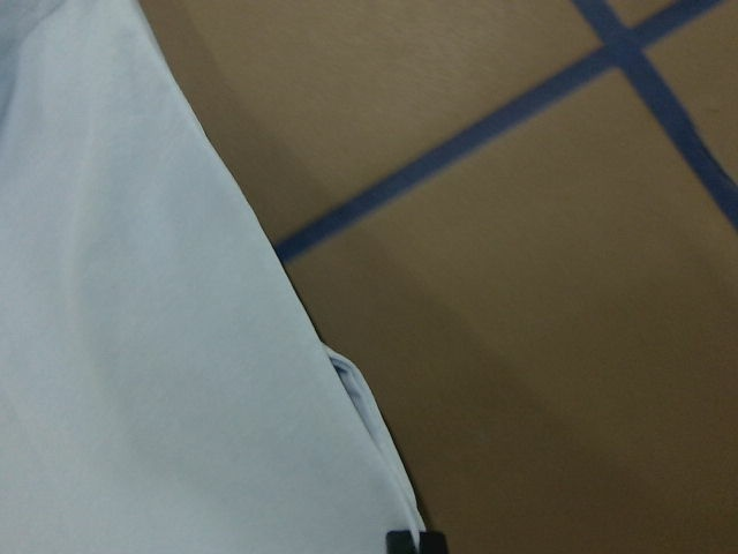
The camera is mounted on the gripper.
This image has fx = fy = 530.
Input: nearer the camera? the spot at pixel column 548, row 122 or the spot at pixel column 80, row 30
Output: The nearer one is the spot at pixel column 548, row 122.
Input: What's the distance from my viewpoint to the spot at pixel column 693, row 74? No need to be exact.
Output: It's 19 cm away.
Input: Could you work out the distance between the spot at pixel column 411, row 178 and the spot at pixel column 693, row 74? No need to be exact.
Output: My estimate is 11 cm.
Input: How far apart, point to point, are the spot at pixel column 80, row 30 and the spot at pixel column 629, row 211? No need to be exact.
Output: Roughly 25 cm in a straight line.
